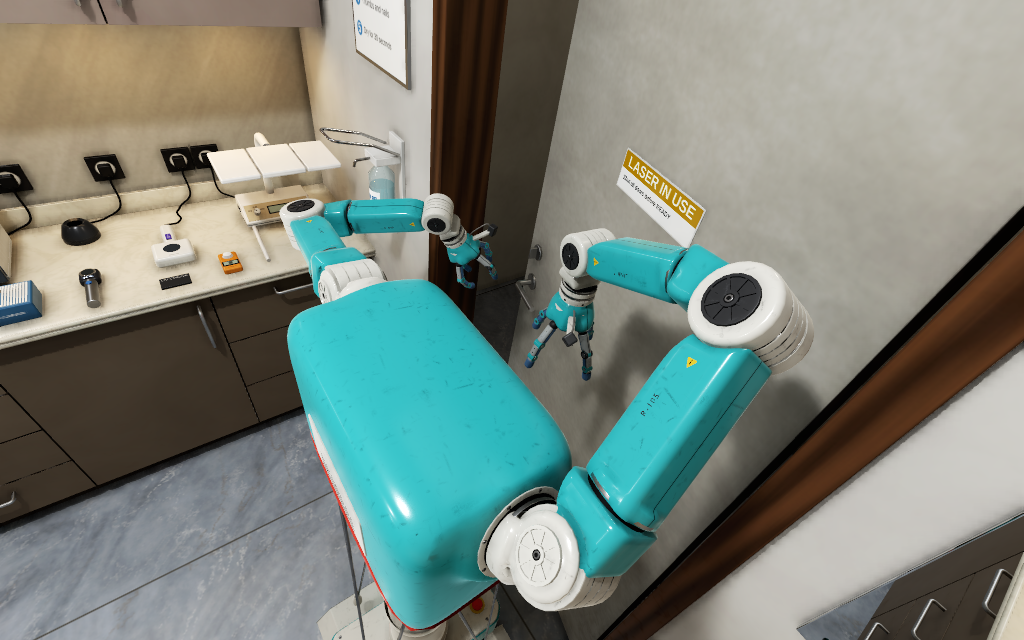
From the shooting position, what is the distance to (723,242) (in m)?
0.720

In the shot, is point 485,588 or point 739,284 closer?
point 739,284

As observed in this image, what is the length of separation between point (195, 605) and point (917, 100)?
2.162m

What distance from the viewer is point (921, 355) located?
16.99 inches

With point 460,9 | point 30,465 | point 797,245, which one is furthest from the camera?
point 30,465

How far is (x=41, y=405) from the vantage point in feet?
4.543

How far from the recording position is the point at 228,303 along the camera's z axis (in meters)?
1.535

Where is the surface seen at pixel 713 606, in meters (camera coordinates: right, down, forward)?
(0.353, 0.501, 0.798)

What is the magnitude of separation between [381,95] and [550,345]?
84.7cm

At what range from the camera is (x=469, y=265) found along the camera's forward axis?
4.391ft

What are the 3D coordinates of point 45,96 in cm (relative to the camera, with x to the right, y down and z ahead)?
(-139.3, -66.7, 136.3)

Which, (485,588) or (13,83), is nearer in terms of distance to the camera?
(485,588)

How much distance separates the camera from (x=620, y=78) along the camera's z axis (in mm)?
897

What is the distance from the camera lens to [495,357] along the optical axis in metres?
0.632

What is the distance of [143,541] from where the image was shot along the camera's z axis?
1643 mm

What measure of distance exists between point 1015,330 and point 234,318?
1831mm

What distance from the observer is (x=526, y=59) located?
211.9 centimetres

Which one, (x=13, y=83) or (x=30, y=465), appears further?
(x=30, y=465)

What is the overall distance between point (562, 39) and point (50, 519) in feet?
9.359

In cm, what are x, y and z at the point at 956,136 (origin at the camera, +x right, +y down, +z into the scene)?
(42.9, -17.7, 44.1)

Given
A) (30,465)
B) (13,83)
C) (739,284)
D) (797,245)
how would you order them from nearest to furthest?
(739,284), (797,245), (13,83), (30,465)

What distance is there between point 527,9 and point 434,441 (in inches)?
81.93

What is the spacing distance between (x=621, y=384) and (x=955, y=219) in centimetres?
67.5
